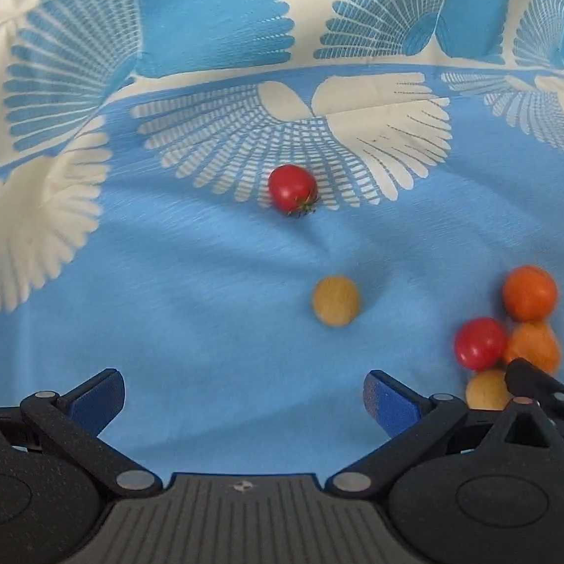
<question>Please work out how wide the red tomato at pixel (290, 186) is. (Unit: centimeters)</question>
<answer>3.1 centimeters, roughly.</answer>
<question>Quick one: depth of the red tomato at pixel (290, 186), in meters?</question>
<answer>It's 0.223 meters away.</answer>
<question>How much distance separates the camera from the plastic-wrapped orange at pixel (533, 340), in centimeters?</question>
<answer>The depth is 15.3 centimeters.</answer>
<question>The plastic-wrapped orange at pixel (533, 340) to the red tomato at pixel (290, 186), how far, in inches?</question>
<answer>6.7 inches</answer>
